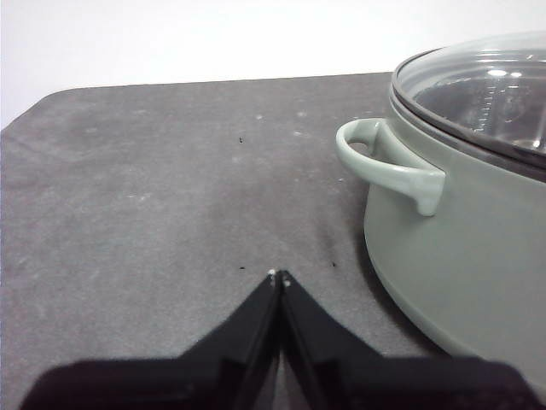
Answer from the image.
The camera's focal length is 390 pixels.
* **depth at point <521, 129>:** 303 millimeters
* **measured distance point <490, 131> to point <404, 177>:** 168 millimeters
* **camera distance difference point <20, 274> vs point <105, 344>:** 57 millimeters
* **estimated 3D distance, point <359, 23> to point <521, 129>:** 491 millimeters
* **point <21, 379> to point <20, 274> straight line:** 104 millimeters
